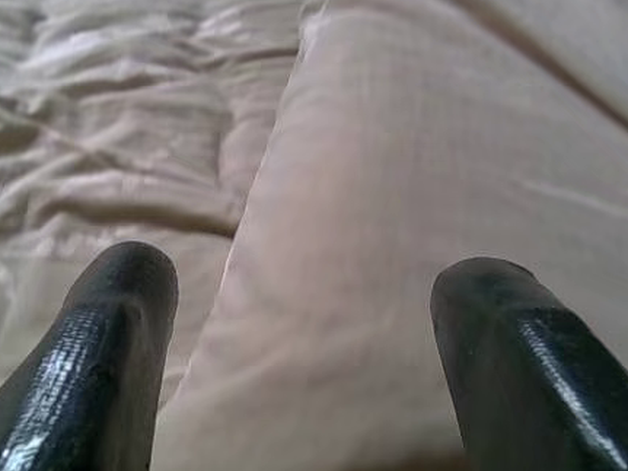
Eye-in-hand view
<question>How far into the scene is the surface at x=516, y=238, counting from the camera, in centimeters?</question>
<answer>22.9cm</answer>
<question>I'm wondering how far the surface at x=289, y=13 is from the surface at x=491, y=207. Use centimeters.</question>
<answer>37.5cm</answer>
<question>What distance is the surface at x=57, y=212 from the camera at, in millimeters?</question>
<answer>365mm</answer>
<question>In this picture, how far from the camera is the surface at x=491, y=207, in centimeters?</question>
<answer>24.2cm</answer>
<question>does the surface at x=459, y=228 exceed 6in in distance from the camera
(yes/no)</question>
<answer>Yes</answer>
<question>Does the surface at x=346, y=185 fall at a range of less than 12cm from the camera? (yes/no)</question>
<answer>No</answer>
